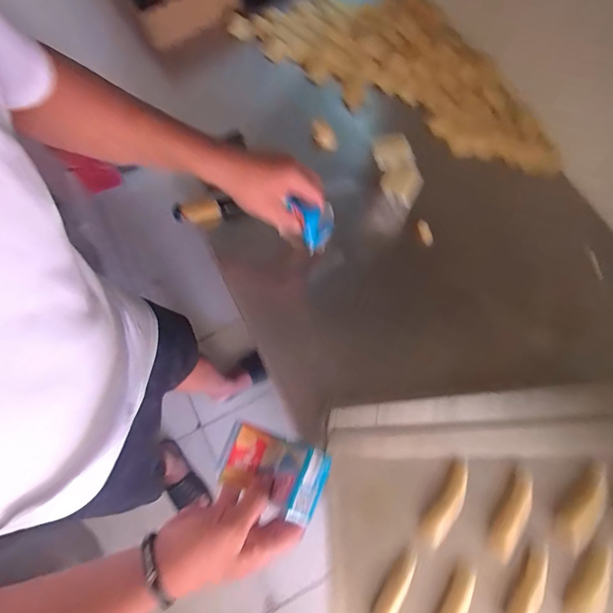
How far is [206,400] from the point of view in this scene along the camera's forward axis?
4.277 feet

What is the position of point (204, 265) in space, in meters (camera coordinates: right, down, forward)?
(-0.332, -0.132, 1.182)

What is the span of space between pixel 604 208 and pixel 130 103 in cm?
72.9

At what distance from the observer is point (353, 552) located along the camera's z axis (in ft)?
1.58

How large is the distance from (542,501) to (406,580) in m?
0.20

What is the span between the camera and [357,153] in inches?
29.84

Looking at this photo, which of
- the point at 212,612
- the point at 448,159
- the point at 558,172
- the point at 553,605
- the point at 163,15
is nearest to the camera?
the point at 553,605

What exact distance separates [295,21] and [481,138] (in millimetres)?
455

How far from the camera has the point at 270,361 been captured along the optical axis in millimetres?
587

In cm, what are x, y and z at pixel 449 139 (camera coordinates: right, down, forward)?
(25.9, -30.1, 65.9)

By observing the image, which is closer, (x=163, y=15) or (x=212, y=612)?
(x=163, y=15)

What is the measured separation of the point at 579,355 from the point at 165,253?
3.534ft

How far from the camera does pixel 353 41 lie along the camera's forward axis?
2.357 feet

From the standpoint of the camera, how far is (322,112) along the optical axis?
76.9 centimetres

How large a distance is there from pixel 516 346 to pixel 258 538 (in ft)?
1.58

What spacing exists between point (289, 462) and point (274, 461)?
0.074 feet

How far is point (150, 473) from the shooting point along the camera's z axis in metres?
0.68

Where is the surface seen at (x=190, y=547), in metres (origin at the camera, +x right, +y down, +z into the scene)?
(-0.099, 0.207, 0.312)

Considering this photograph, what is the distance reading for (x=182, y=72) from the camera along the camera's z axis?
2.858 ft

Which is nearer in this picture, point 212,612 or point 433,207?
point 433,207

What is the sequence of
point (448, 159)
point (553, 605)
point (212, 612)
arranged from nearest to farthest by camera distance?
1. point (553, 605)
2. point (448, 159)
3. point (212, 612)

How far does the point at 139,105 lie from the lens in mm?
412

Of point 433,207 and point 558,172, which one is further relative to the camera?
point 433,207
